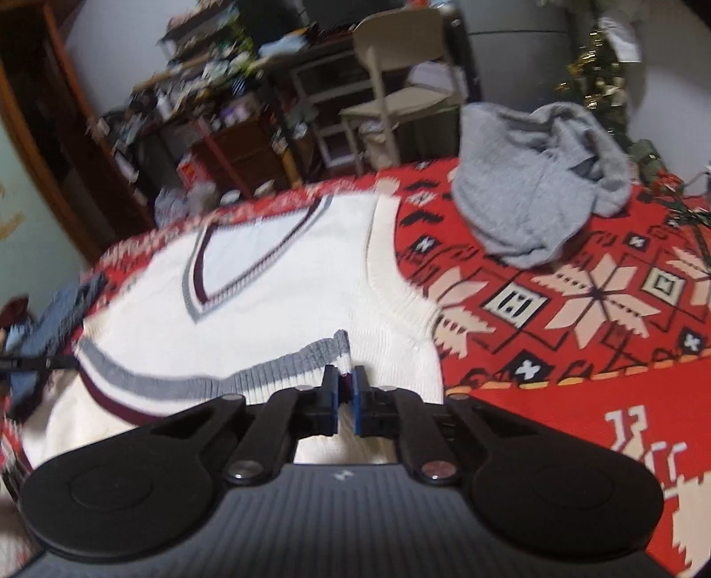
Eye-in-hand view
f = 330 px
range to point (x=450, y=317): 0.209 m
nearer to lens (point (x=400, y=354) / point (x=441, y=38)): point (x=400, y=354)
point (x=399, y=313) distance to camera: 0.219 m
point (x=258, y=24) observed depth: 1.168 m
